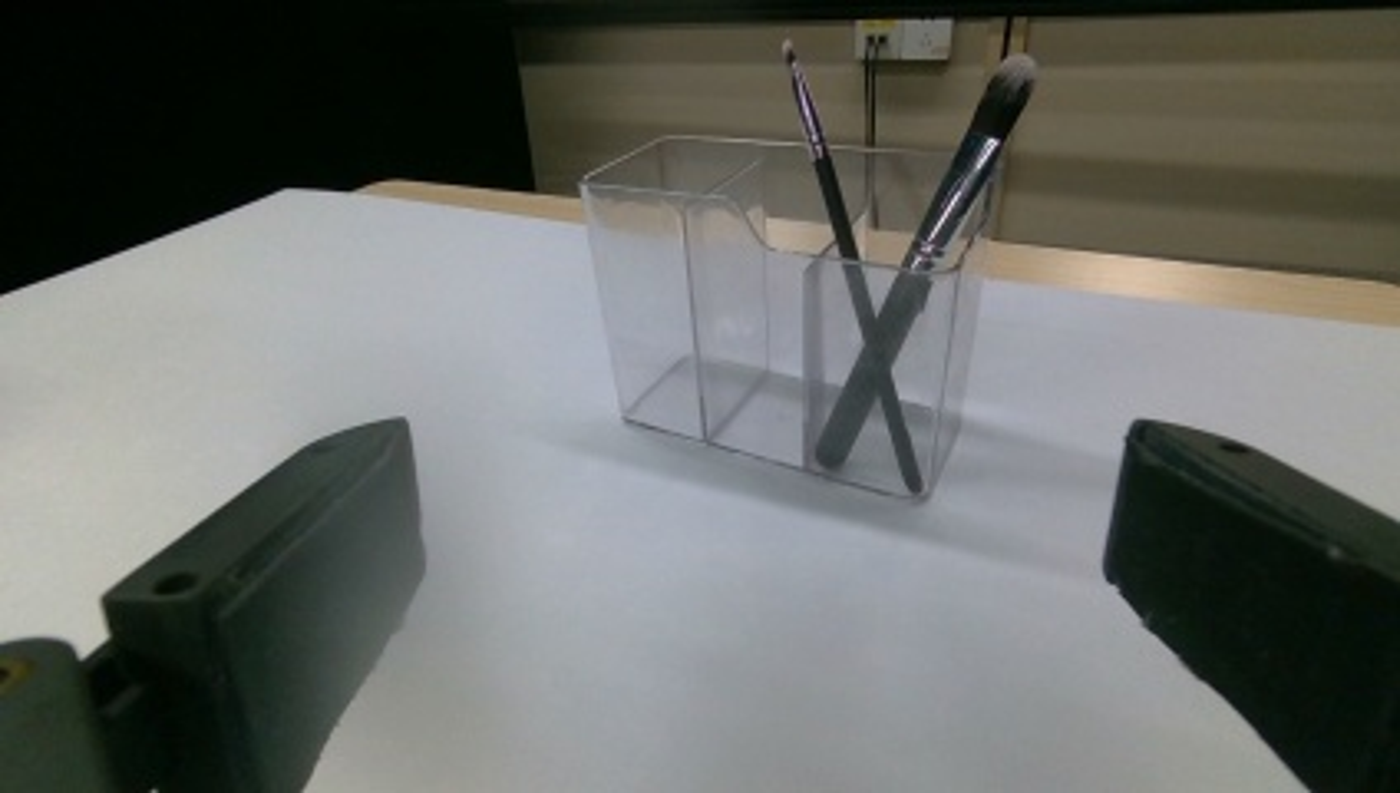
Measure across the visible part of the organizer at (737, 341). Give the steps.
Actual size ≈ 11.3 cm
Edges: (753, 453), (792, 145)
Size in pixels = √((792 − 753)² + (453 − 145)²) = 310 px
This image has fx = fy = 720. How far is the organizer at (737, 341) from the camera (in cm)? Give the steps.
Distance = focal length × actual size ÷ size in pixels = 720 × 11.3 ÷ 310 = 26.2 cm
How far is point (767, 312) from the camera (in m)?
0.229
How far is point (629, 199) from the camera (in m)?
0.232
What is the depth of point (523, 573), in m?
0.232
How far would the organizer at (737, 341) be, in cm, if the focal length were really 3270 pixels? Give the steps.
Distance = focal length × actual size ÷ size in pixels = 3270 × 11.3 ÷ 310 = 119.2 cm
